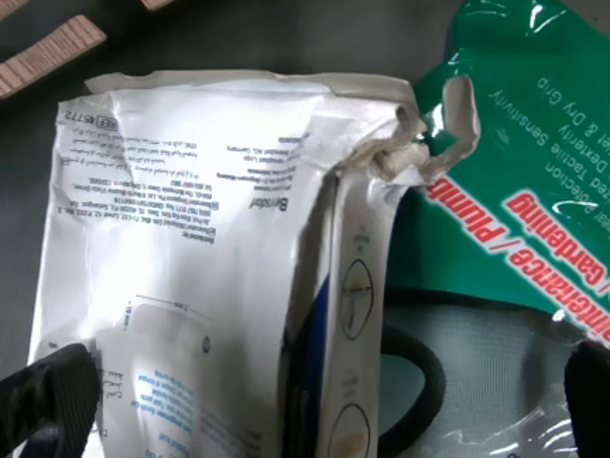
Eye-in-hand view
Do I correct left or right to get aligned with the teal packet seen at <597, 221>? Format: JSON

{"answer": "right"}

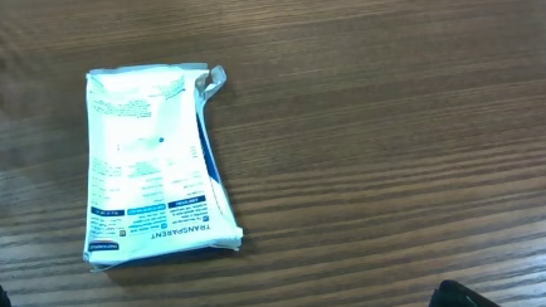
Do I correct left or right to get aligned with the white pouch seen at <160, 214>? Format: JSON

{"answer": "left"}

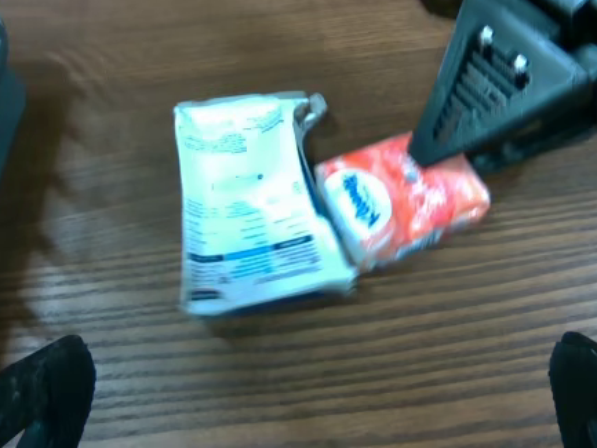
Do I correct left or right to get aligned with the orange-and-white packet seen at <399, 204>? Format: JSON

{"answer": "right"}

